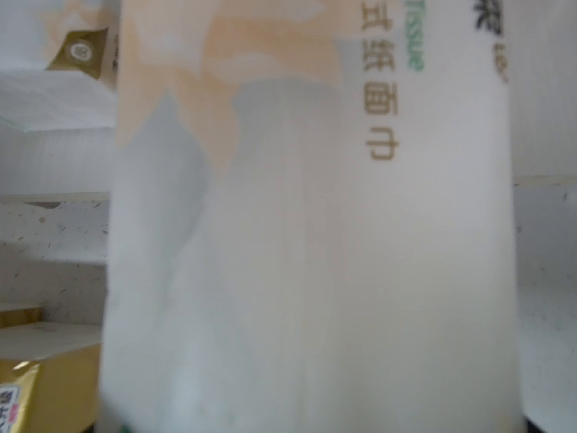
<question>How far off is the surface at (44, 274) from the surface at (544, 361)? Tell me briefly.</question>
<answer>Best guess: 39.6 centimeters.</answer>
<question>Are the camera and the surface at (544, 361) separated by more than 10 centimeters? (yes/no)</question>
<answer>yes</answer>
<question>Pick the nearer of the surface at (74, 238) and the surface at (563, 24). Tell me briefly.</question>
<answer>The surface at (563, 24) is in front.</answer>
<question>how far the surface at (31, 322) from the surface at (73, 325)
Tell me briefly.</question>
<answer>They're about 3.2 centimeters apart.</answer>
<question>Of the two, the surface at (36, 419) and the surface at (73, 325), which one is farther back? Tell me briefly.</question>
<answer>My answer is the surface at (73, 325).</answer>
